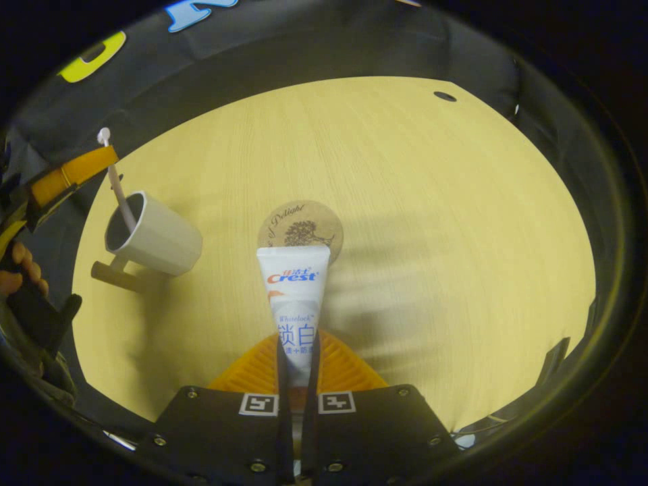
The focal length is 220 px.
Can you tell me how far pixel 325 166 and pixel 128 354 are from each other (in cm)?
38.0

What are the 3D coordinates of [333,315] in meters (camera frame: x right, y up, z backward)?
(0.010, -0.070, -0.182)

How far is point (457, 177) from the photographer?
239mm

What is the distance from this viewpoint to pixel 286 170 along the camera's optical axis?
0.862ft

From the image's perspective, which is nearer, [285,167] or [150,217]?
[150,217]

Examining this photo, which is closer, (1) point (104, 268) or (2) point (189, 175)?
(1) point (104, 268)

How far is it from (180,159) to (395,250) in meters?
0.38

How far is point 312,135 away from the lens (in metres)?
0.29

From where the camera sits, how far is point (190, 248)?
19.6 cm

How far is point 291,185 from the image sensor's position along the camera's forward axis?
0.25 m

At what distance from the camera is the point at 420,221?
218 millimetres

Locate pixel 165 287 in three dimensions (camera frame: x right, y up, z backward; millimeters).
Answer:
(-180, -54, -203)

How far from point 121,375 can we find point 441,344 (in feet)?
1.31

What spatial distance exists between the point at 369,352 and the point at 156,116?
2.628 feet

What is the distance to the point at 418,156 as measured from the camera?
0.865 feet

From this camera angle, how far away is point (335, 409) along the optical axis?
59 mm

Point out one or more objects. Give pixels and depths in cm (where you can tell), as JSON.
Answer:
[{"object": "white toothpaste tube", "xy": [294, 297]}, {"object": "white toothbrush", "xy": [119, 196]}, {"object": "round cork coaster", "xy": [301, 226], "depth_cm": 22.2}, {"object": "white cup", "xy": [156, 236], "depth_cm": 14.8}, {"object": "wooden desktop", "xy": [419, 223], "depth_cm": 21.7}]

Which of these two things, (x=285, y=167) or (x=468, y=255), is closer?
(x=468, y=255)
